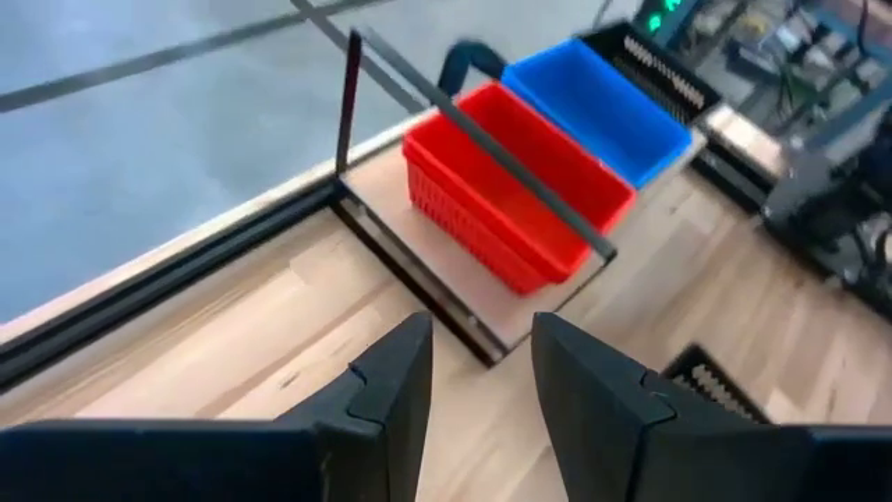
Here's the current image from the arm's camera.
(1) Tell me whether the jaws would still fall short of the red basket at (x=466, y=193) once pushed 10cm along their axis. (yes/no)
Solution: Yes.
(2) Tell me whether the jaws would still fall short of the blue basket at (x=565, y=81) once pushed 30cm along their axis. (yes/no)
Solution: Yes.
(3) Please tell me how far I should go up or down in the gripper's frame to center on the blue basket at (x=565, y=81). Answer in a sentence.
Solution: The gripper's vertical error to the blue basket at (x=565, y=81), expressed in its own frame, is 6.5cm up.
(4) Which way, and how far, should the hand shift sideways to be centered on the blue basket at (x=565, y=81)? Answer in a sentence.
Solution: For the fingers to line up with the blue basket at (x=565, y=81), the hand should shift 10.7cm right.
